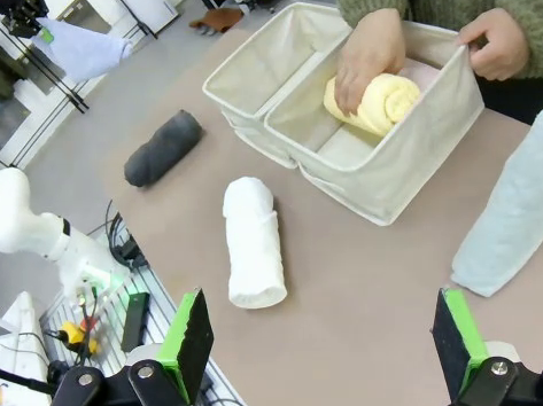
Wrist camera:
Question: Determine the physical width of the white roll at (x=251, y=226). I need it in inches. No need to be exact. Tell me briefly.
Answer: About 3 inches, judging by the image.

